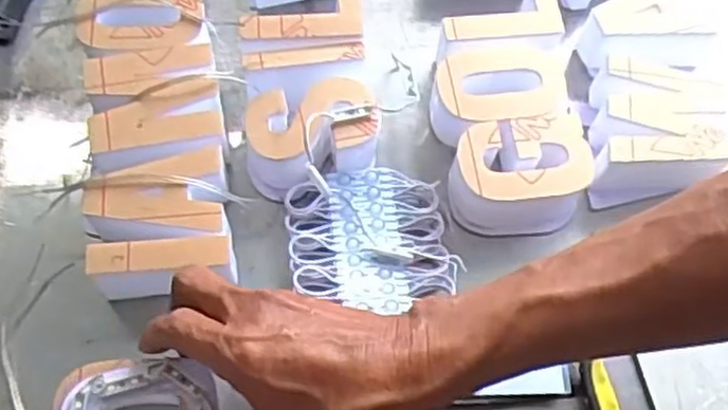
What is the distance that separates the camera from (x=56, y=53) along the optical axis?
1.795 feet

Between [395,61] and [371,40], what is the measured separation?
25 millimetres

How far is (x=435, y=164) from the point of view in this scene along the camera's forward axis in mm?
534

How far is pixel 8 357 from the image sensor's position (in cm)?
45.4

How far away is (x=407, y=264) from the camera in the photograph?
479 mm

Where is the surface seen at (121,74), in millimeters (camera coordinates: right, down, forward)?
(-156, -84, 490)

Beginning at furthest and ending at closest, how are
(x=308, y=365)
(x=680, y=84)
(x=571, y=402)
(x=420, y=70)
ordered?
(x=420, y=70) > (x=680, y=84) > (x=571, y=402) > (x=308, y=365)

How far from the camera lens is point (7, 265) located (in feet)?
1.574

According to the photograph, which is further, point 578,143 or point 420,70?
point 420,70

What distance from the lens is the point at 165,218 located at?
452 millimetres

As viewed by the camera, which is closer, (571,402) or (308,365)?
(308,365)

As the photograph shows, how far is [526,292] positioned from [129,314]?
0.252 meters

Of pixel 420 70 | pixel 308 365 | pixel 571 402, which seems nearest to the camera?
pixel 308 365

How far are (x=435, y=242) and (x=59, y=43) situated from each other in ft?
1.001

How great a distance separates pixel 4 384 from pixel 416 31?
0.368 metres

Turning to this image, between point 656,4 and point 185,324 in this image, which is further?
point 656,4

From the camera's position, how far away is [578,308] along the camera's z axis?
0.342m

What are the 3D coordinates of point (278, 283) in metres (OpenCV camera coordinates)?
(-0.054, 0.050, 0.481)

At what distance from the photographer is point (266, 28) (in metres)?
0.511

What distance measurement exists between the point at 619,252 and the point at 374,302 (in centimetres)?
16.5

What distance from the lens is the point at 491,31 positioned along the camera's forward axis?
0.525 meters

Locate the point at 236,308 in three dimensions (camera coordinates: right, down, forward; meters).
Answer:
(-0.062, 0.050, 0.370)

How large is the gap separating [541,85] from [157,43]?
0.837 feet
